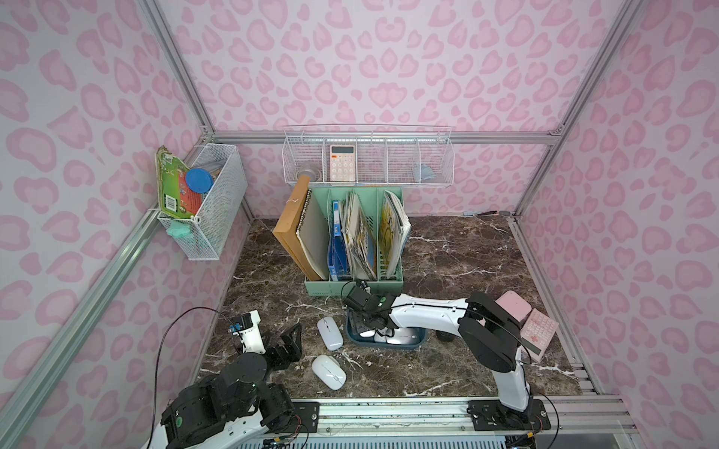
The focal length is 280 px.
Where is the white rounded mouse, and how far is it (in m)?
(332, 338), 0.877 m
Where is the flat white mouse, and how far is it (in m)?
(327, 369), 0.797 m
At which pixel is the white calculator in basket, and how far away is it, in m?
(342, 156), 0.953 m
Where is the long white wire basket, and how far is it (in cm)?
(358, 155), 100.5 cm
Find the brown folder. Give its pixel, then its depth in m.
(285, 231), 0.737 m
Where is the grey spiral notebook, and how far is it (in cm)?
(313, 241), 85.8 cm
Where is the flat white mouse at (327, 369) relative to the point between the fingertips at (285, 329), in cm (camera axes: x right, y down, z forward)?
8.7, 14.9, 10.8
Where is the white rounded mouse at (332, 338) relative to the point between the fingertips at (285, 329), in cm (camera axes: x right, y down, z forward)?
9.1, 8.7, 18.8
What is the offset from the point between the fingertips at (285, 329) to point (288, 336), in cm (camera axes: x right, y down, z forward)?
3.6, -1.6, -9.6
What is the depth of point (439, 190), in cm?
117.8
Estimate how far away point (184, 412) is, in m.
0.458
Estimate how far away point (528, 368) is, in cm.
82.7
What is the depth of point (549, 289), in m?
1.045
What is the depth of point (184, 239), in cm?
74.7
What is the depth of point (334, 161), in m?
0.961
